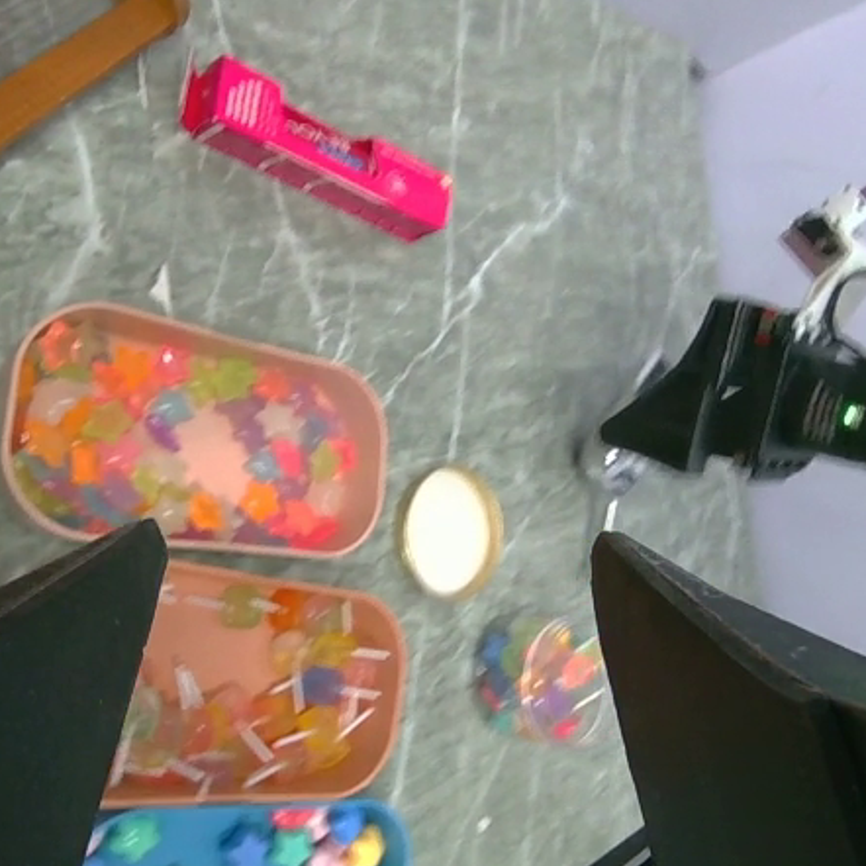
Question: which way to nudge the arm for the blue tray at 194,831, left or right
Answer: left

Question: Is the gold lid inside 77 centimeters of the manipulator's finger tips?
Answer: yes

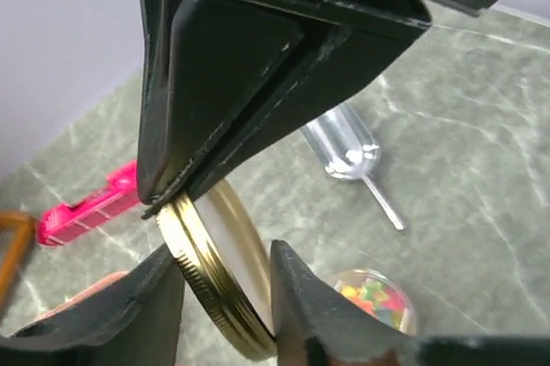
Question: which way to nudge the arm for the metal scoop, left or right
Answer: right

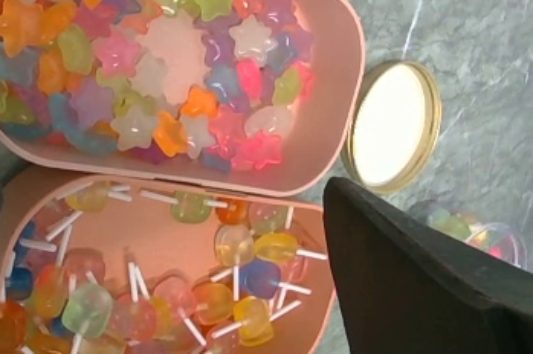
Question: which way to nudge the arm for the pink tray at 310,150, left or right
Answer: right

